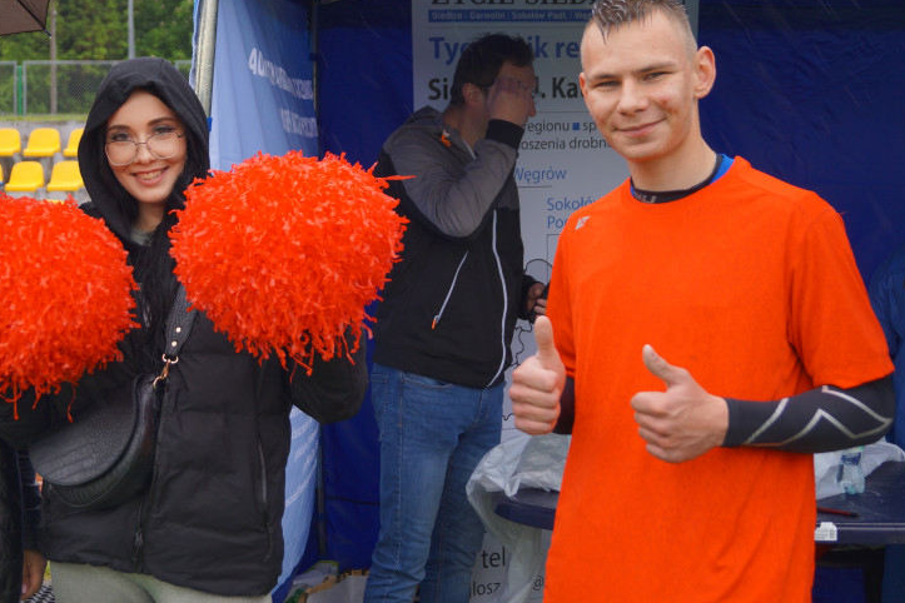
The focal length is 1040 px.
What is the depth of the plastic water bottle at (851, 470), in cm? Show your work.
Endpoints: (848, 448), (852, 495)
True span ≈ 14.9 cm
Apparent span = √((852 - 848)² + (495 - 448)²) = 47 px
Distance from the camera = focal length · true span / apparent span = 1040 · 14.9 / 47 = 329.7 cm
